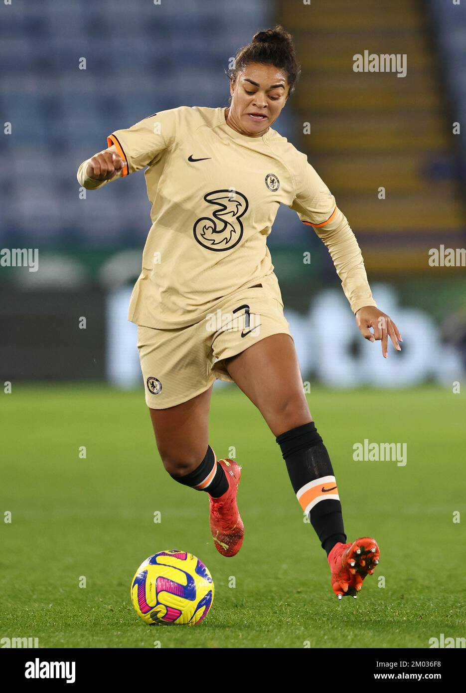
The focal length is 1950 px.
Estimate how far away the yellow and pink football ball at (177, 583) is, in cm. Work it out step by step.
Edges: (130, 588), (214, 588)
Physical size ≈ 28.6 cm
Apparent size = 214 - 130 = 84 px
Depth = focal length · physical size / apparent size = 1950 · 28.6 / 84 = 663.9 cm
